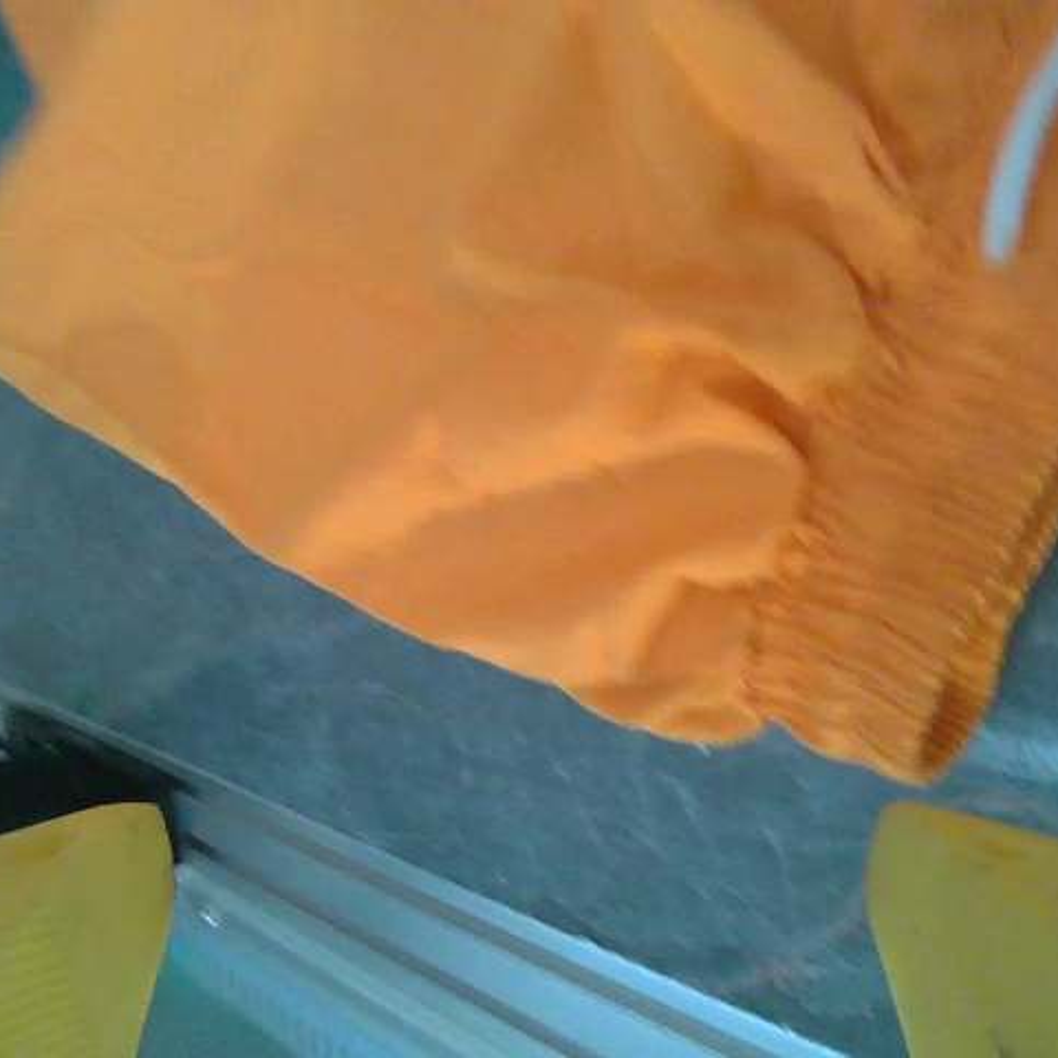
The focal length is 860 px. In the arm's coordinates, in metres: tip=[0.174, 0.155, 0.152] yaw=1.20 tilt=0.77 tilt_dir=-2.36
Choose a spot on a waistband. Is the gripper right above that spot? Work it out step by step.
Waistband: pixel (929, 552)
Where the gripper would land: (878, 629)
Error right in the image ≈ 0.007 m
Error up in the image ≈ 0.016 m
Image right, in the arm's axes = (cos(yaw), sin(yaw)) = (cos(1.20), sin(1.20)) = (0.362, 0.932)
Image up, in the arm's axes = (-sin(yaw), cos(yaw)) = (-0.932, 0.362)
Move = error right × image right + error up × image up = 0.007 × (0.362, 0.932) + 0.016 × (-0.932, 0.362) = (-0.012, 0.012) m
Goal = tip + move = (0.174, 0.155) + (-0.012, 0.012) = (0.162, 0.167) m
Distance to move = √((-0.012)² + 0.012²) = 0.017 m
Lined up (within 0.02 m)? 0.017 < 0.02, so yes
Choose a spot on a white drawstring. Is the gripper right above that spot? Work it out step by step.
White drawstring: pixel (1039, 133)
Where the gripper would land: (878, 629)
Error right in the image ≈ 0.021 m
Error up in the image ≈ 0.091 m
Image right, in the arm's axes = (cos(yaw), sin(yaw)) = (cos(1.20), sin(1.20)) = (0.362, 0.932)
Image up, in the arm's axes = (-sin(yaw), cos(yaw)) = (-0.932, 0.362)
Move = error right × image right + error up × image up = 0.021 × (0.362, 0.932) + 0.091 × (-0.932, 0.362) = (-0.077, 0.053) m
Goal = tip + move = (0.174, 0.155) + (-0.077, 0.053) = (0.097, 0.208) m
Distance to move = √((-0.077)² + 0.053²) = 0.093 m
Lined up (within 0.02 m)? 0.093 ≥ 0.02, so no
